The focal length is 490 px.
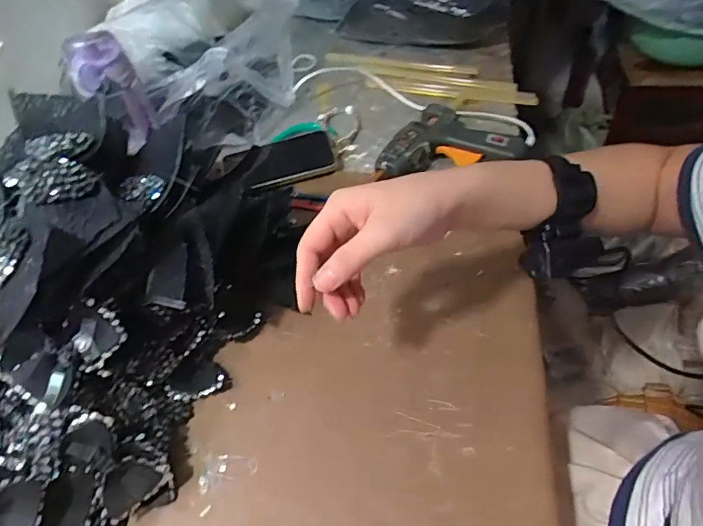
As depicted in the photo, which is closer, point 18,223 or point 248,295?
point 18,223

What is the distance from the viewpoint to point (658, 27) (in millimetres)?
995

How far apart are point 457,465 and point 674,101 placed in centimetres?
113.9

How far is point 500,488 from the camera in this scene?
0.422 metres

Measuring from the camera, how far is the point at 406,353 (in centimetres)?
50.7

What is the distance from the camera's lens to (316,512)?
0.423 meters

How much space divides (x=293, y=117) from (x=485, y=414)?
549 millimetres

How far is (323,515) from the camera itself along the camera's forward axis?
42.2 centimetres

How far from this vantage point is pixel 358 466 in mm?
444

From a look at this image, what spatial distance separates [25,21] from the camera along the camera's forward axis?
0.917 m

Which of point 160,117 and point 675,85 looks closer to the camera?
point 160,117

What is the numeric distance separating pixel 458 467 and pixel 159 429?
27.5cm

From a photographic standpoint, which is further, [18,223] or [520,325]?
[520,325]

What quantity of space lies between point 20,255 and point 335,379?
0.300 m

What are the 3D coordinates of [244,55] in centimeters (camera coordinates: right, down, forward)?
(-15.9, -30.9, 73.6)

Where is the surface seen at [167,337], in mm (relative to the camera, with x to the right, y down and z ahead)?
(-181, 73, 485)

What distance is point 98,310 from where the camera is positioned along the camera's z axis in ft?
1.414

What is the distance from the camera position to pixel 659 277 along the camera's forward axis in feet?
3.759

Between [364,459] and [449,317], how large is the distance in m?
0.176

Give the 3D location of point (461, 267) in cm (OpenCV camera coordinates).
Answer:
(12.7, 0.5, 57.0)

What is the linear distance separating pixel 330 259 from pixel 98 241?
0.660 feet

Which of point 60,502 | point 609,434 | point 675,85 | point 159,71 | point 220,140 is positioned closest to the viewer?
point 60,502

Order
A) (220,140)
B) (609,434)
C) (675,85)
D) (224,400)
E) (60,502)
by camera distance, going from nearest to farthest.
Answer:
(60,502), (224,400), (609,434), (220,140), (675,85)
